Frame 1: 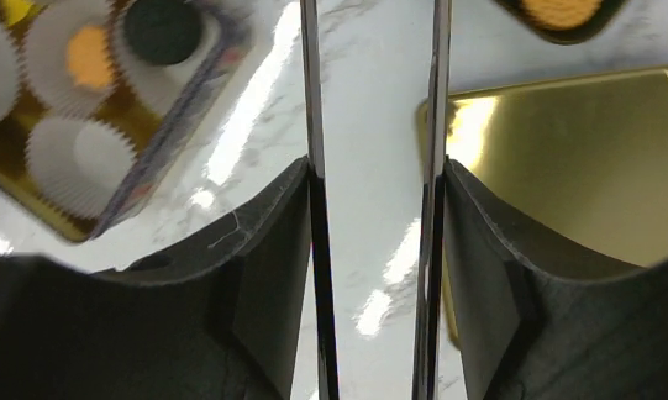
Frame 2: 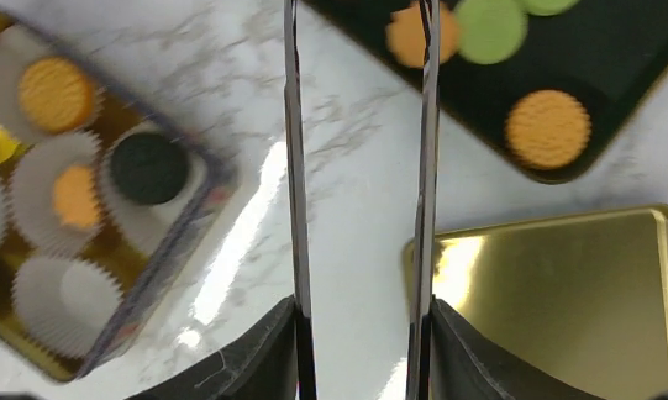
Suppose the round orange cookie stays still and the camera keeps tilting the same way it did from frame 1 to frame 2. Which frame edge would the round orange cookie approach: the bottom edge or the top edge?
the bottom edge
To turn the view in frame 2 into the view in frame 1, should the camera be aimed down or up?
down
